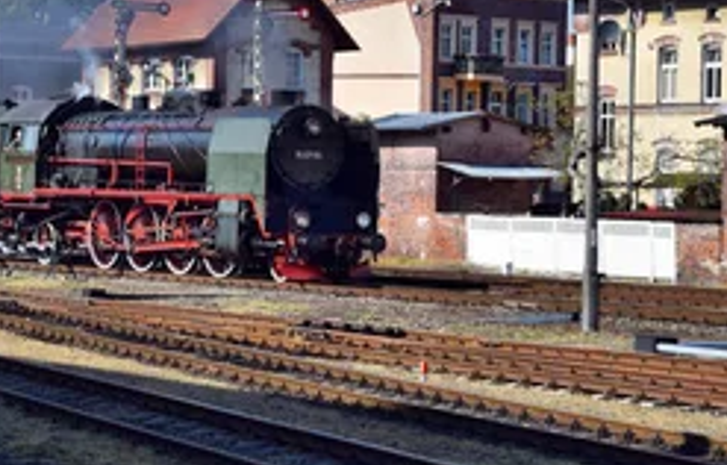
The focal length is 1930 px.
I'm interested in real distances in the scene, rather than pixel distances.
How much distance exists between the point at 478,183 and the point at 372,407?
32273 millimetres

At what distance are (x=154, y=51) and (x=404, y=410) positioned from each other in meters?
56.3

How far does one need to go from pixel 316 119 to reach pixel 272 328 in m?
10.4

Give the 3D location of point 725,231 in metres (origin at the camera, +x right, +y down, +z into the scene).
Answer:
(7.81, -0.03, 41.88)

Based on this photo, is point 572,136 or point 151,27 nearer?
point 572,136

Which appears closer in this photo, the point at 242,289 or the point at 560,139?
the point at 242,289

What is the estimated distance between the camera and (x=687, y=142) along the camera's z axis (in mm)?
59253

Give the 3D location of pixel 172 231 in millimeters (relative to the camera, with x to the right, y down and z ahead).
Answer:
(-3702, -29, 37309)

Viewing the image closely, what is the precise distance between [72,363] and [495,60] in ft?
184

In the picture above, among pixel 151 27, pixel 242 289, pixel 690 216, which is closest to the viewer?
pixel 242 289

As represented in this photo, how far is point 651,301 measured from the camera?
33.4 meters

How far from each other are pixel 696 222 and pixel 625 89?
19185mm

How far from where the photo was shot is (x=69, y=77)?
243 feet

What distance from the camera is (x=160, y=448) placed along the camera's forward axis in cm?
1621

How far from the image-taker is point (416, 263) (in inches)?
1922

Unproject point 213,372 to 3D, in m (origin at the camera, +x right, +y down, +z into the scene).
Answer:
(-1.67, 1.55, 21.49)

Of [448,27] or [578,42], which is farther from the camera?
[448,27]

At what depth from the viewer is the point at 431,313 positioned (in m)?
30.6

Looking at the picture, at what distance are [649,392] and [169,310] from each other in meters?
10.1

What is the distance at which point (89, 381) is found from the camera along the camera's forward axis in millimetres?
19789

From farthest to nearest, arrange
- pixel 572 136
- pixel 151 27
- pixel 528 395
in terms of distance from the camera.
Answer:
1. pixel 151 27
2. pixel 572 136
3. pixel 528 395

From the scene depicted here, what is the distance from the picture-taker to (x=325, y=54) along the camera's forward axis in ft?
243

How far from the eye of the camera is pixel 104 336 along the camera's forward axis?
25.1 meters
